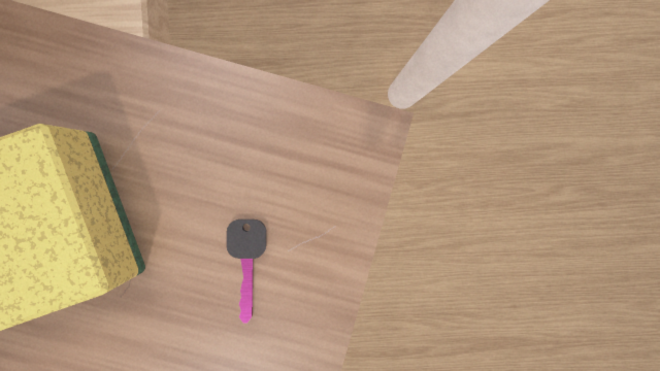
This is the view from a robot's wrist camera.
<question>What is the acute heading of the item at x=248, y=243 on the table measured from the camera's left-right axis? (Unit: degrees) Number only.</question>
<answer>89</answer>
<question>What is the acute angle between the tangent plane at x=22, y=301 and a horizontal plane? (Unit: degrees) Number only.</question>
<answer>0</answer>
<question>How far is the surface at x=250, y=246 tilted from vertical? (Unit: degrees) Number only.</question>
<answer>90</answer>
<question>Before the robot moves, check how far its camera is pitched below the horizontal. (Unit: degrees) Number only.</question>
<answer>88</answer>
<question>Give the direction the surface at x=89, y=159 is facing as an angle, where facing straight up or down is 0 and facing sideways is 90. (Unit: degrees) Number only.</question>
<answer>90</answer>
